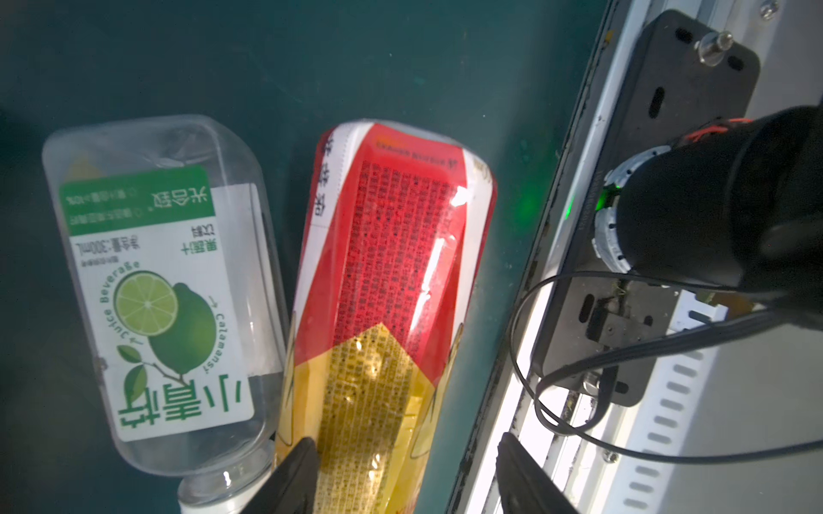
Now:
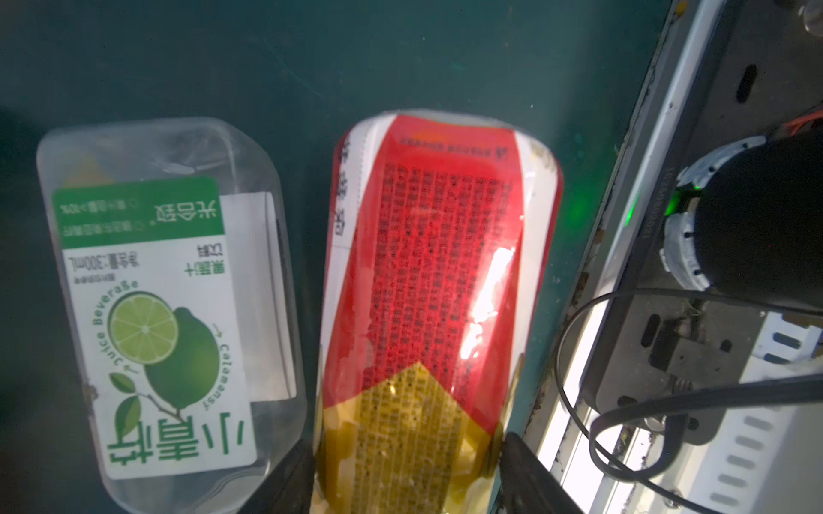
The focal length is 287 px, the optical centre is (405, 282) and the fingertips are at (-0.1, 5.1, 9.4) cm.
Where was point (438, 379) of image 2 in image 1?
[396, 337]
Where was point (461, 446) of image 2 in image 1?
[411, 392]
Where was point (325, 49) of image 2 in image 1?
[303, 60]
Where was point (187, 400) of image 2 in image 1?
[189, 365]
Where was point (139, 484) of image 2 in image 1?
[148, 444]
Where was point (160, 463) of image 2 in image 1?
[167, 423]
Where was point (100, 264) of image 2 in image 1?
[104, 248]
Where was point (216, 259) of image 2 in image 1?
[209, 238]
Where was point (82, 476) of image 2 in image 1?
[74, 453]
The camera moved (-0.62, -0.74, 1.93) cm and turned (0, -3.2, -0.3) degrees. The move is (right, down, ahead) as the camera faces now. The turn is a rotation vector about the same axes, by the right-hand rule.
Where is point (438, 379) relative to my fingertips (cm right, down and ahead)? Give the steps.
Same point in image 1: (396, 337)
Lens distortion: small
Corrected for the turn = (396, 337) rotated by (0, 3.2, 0.3) degrees = (412, 337)
Shift in y = 337 − 379 = -42 px
Pixels from centre = 337 − 282 = 55 px
Depth = (focal length × move down − pixels from centre × move ahead) / shift = (287 × (-0.74) − 55 × 1.93) / (-42) = (-212.38 − 106.15) / (-42) = -318.53 / (-42) = 7.6 cm
Right of the camera ≈ 0.9 cm
Down from the camera ≈ 2.4 cm
From the fingertips = (right, down, depth) − fingertips = (0.9, 2.4, 7.6) − (-0.1, 5.1, 9.4) = (1.0, -2.7, -1.8) cm
Would closing now pinch that exact spot? no
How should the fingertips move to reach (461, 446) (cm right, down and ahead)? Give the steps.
Same point in image 1: (411, 392)
Lens distortion: small
Corrected for the turn = (411, 392) rotated by (0, 3.2, 0.3) degrees = (426, 392)
Shift in y = 392 − 446 = -54 px
Pixels from centre = 392 − 282 = 110 px
Depth = (focal length × move down − pixels from centre × move ahead) / shift = (287 × (-0.74) − 110 × 1.93) / (-54) = (-212.38 − 212.3) / (-54) = -424.68 / (-54) = 7.9 cm
Right of the camera ≈ 1.5 cm
Down from the camera ≈ 4.1 cm
From the fingertips = (right, down, depth) − fingertips = (1.5, 4.1, 7.9) − (-0.1, 5.1, 9.4) = (1.6, -1.0, -1.5) cm
Would closing now pinch that exact spot? maybe
